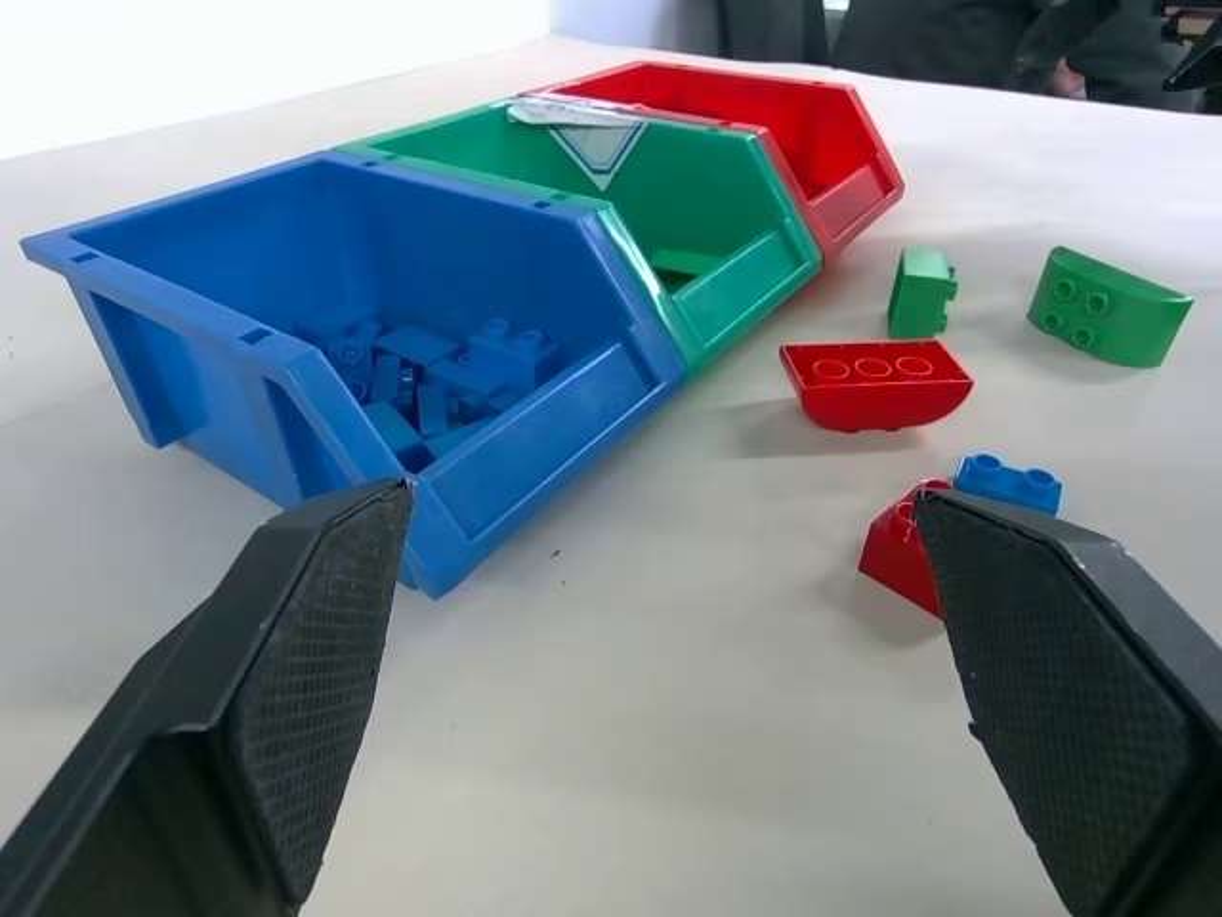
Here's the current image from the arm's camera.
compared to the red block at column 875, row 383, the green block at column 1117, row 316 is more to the right in this shot.
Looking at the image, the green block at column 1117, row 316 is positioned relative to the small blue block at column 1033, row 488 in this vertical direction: up.
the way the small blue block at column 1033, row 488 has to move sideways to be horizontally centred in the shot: left.
